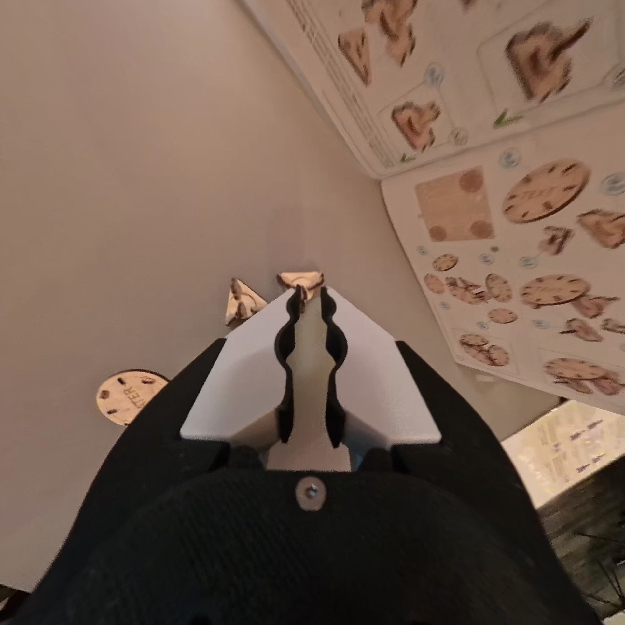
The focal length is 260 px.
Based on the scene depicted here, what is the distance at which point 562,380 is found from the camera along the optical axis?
0.176 m

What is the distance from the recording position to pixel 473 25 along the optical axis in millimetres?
84

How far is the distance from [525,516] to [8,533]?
0.375 metres

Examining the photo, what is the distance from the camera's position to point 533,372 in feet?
0.622

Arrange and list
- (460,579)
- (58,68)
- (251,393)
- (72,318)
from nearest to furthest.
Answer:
1. (460,579)
2. (251,393)
3. (58,68)
4. (72,318)

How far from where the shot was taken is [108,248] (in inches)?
6.09

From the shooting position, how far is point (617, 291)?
0.116 m

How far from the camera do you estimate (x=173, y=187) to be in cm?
15.0

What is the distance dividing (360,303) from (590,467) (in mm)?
498

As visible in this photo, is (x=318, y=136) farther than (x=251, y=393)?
Yes

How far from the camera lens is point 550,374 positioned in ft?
0.587

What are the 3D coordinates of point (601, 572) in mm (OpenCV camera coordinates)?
(3087, 2778, 2799)

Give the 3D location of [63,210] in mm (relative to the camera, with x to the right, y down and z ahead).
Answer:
(-136, -56, 143)

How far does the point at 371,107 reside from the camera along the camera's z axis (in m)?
0.128

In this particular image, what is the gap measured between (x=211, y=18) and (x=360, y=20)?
76mm

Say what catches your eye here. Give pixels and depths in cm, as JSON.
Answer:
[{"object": "table", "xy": [135, 169], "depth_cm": 14.2}]

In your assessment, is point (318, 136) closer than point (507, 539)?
No

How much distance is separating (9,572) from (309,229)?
408 millimetres
